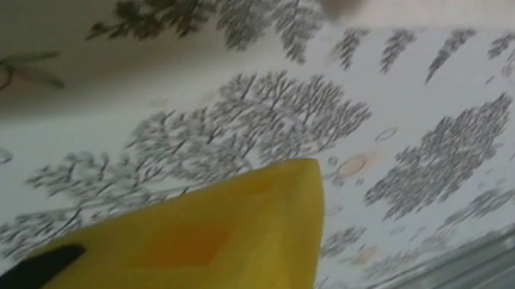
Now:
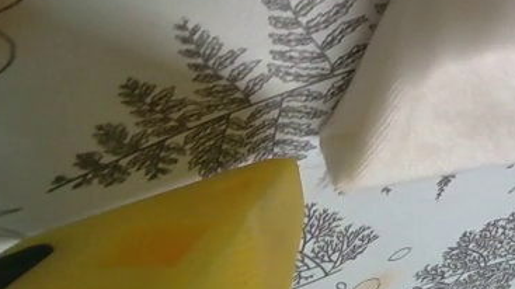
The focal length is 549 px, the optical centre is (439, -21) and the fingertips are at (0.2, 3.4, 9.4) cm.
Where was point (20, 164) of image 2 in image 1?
[64, 6]
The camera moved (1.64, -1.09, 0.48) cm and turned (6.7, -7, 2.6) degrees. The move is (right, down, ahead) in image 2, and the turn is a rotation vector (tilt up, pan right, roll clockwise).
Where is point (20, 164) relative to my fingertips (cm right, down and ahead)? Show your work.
Match in image 1: (64, 6)
Lens distortion: small
Without the rotation = (64, 6) rotated by (-6.7, 7, -2.6) degrees = (154, 81)
Parallax in x = 154 − 20 = 134 px
Pixels from centre = 154 − 439 = -285 px
Depth = (focal length × move right − pixels from centre × move ahead) / parallax = (549 × 1.64 − (-285) × 0.48) / 134 = (900.36 − (-136.8)) / 134 = 1037.16 / 134 = 7.7 cm
Right of the camera = (x − centre x) × depth / focal length = (20 − 439) × 7.7 / 549 = -5.9 cm
Down from the camera = (y − centre y) × depth / focal length = (164 − (-21)) × 7.7 / 549 = 2.6 cm
Offset = (right, down, depth) − fingertips = (-5.9, 2.6, 7.7) − (0.2, 3.4, 9.4) = (-6.1, -0.8, -1.7) cm
Between the fingers? no
